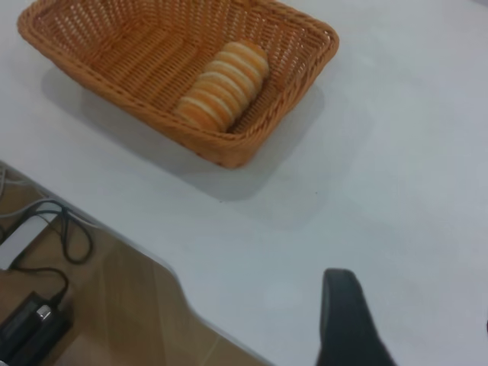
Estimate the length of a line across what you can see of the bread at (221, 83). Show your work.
Actual span ~ 6.3 cm
Edge pixels: (203, 68), (247, 106)
Span in the image = sqrt((247 - 203)**2 + (106 - 68)**2) = 58 px
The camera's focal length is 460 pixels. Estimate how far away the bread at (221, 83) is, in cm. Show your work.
Distance = focal length * actual span / span in the image = 460 * 6.3 / 58 = 50.0 cm
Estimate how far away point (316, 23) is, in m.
0.496
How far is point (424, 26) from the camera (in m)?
0.629
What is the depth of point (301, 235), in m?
0.464
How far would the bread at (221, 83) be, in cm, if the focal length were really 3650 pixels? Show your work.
Distance = focal length * actual span / span in the image = 3650 * 6.3 / 58 = 396.5 cm
